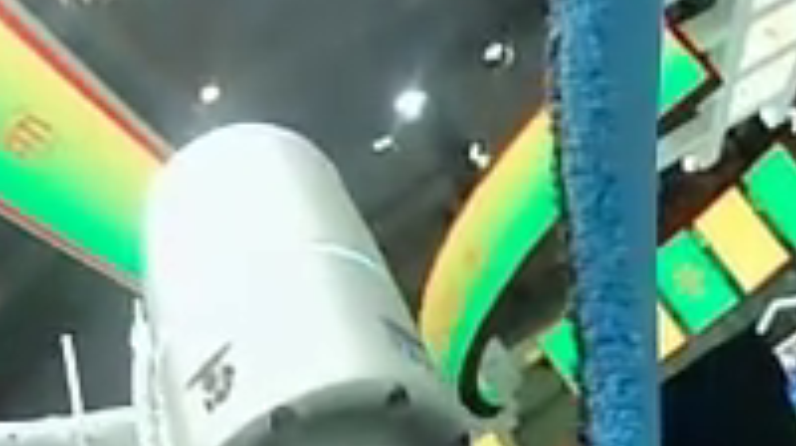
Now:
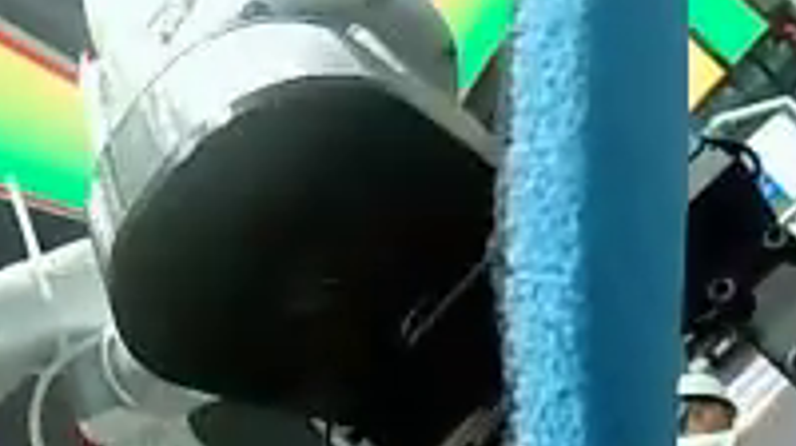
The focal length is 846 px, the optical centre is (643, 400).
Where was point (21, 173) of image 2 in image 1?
[87, 232]
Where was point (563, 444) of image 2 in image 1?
moved
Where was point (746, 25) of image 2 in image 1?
out of view
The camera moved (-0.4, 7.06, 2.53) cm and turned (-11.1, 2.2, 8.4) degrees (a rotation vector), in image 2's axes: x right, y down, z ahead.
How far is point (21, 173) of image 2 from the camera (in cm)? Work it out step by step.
Same point in image 1: (87, 232)
Lens distortion: too large to triangulate
Estimated depth ≈ 512.0 cm
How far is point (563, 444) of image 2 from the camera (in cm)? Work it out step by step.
Same point in image 1: it moved, so can't triangulate
Estimated depth ≈ 6.5 cm
